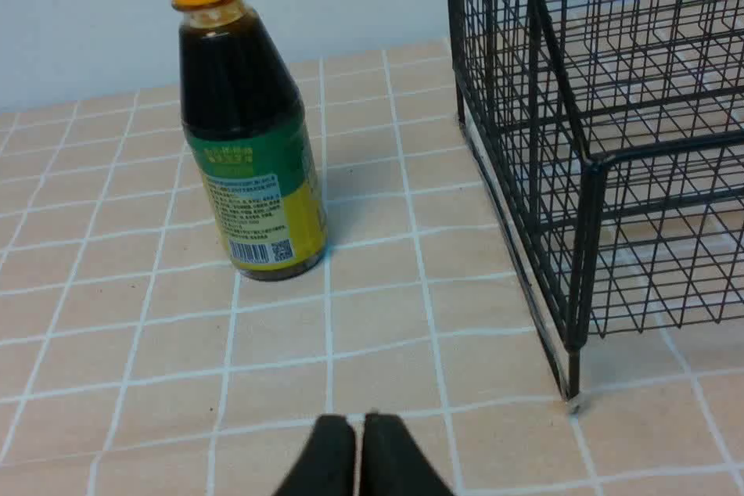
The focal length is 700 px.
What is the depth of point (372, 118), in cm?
47.6
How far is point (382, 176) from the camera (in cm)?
42.4
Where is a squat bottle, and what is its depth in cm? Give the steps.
Pixel: (251, 149)
Edges: (190, 148), (305, 124)
Apparent size = √((305 − 190)² + (148 − 124)²) = 117 px
Physical size ≈ 5.2 cm
Depth = focal length × physical size ÷ apparent size = 700 × 5.2 ÷ 117 = 31.1 cm
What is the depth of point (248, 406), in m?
0.31
